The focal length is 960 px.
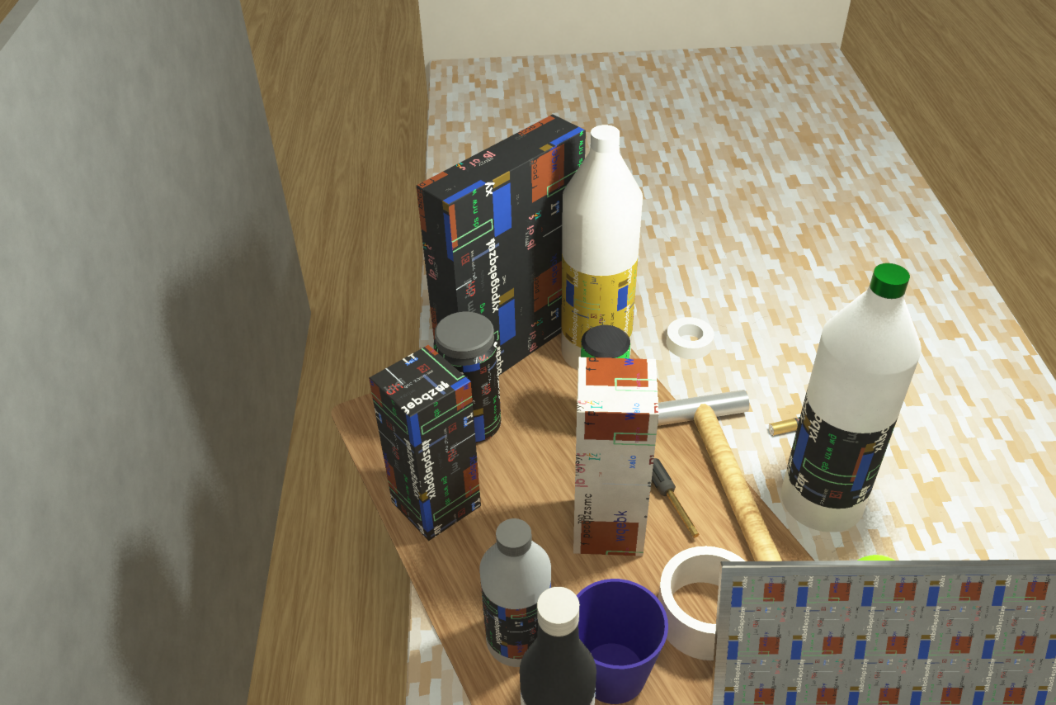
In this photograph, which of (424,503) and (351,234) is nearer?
(424,503)

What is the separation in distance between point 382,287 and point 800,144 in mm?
1102

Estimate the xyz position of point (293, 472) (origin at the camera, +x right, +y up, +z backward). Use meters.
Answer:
(-0.463, -0.237, -1.889)

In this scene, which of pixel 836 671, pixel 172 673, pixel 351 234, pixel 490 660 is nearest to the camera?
pixel 836 671

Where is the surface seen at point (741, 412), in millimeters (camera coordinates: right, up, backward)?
(249, -70, -1119)

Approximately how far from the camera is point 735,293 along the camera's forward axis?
4.243 ft

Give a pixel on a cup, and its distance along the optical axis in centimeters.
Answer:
(621, 636), 90.2 centimeters

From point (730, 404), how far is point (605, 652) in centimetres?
34.4

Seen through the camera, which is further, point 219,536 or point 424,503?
point 219,536

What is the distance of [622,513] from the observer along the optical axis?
0.94 m

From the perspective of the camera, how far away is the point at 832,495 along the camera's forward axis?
3.171ft

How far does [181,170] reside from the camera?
135.5 centimetres

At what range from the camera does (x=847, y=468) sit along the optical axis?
3.071 feet

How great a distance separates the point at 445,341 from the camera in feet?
3.31

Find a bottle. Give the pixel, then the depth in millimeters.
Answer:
[558, 655], 701 millimeters

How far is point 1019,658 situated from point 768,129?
104.0cm

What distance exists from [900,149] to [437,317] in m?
0.89

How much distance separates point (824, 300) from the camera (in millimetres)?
1280

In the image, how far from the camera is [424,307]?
4.211ft
